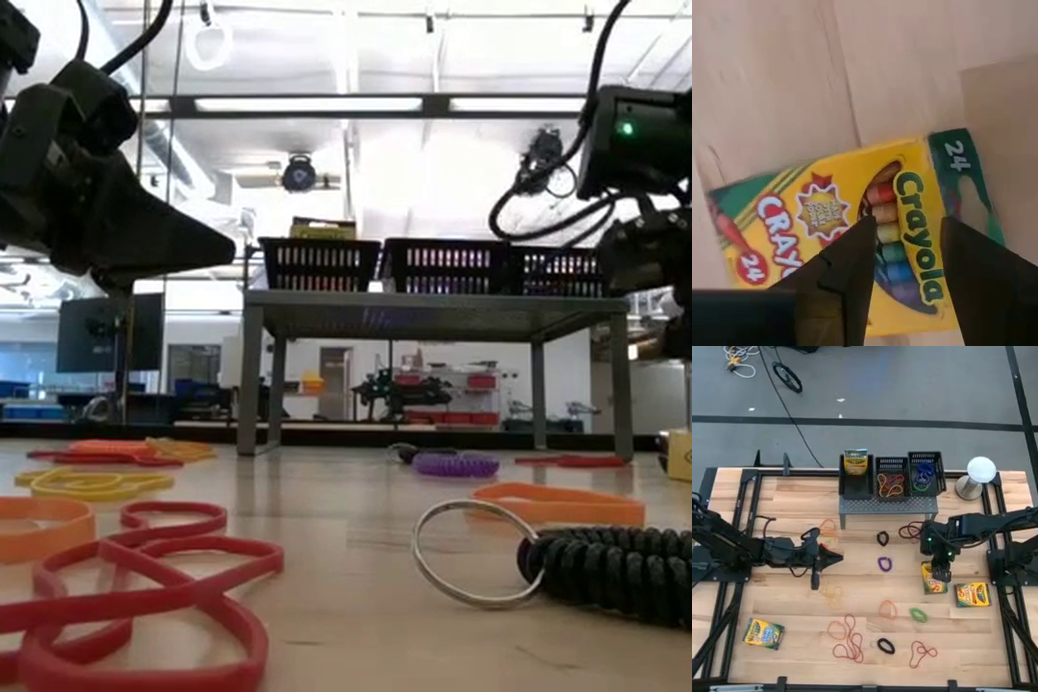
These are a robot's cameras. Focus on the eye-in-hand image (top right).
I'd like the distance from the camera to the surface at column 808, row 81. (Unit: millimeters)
Around 142 mm.
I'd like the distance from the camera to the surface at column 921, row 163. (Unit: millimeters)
Around 104 mm.
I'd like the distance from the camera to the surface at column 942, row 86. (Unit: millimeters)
Around 124 mm.
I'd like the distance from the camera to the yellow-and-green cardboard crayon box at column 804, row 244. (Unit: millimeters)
Around 121 mm.
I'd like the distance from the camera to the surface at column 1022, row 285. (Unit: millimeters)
Around 59 mm.
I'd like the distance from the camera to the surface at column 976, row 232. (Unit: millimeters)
Around 87 mm.
